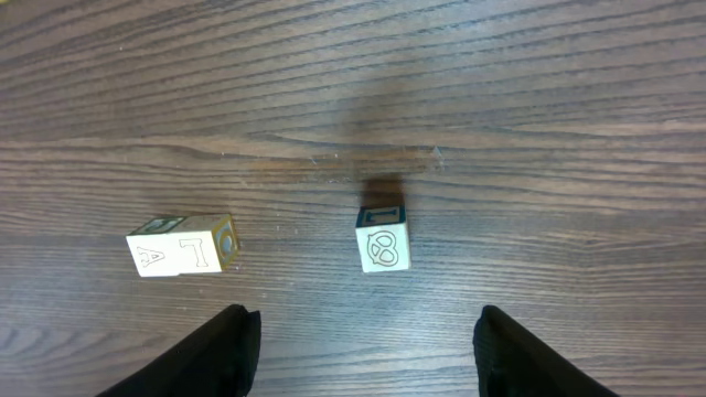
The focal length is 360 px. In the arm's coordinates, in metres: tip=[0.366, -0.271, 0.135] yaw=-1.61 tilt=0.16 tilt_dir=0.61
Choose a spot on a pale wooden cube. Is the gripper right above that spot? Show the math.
Pale wooden cube: pixel (180, 244)
Going straight down, the gripper lands at: (374, 181)
Gap right in the image ≈ -0.121 m
Gap up in the image ≈ -0.039 m
Image right, in the arm's axes = (cos(yaw), sin(yaw)) = (cos(-1.61), sin(-1.61)) = (-0.039, -0.999)
Image up, in the arm's axes = (-sin(yaw), cos(yaw)) = (0.999, -0.039)
Move = gap right × image right + gap up × image up = -0.121 × (-0.039, -0.999) + (-0.039) × (0.999, -0.039) = (-0.034, 0.122) m
Goal = tip + move = (0.366, -0.271) + (-0.034, 0.122) = (0.332, -0.149) m
Length of the move = √((-0.034)² + 0.122²) = 0.127 m
Lined up (within 0.02 m)? 0.127 ≥ 0.02, so no
